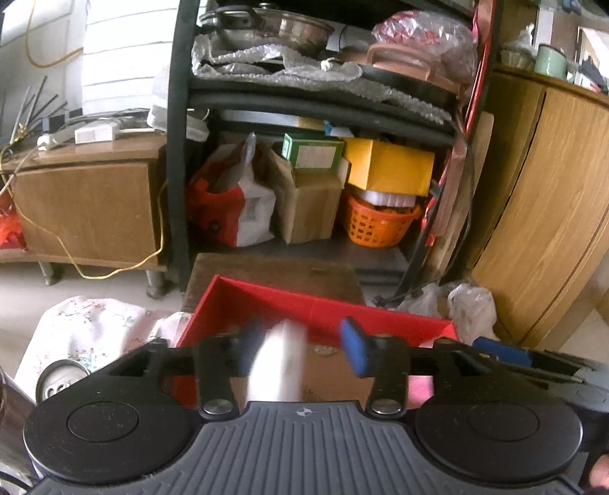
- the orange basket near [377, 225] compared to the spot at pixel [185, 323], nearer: spot at pixel [185, 323]
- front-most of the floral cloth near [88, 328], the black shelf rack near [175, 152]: floral cloth
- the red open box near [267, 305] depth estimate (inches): 12.5
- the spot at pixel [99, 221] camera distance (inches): 19.3
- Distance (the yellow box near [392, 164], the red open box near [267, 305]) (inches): 17.4
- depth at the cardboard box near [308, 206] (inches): 25.9
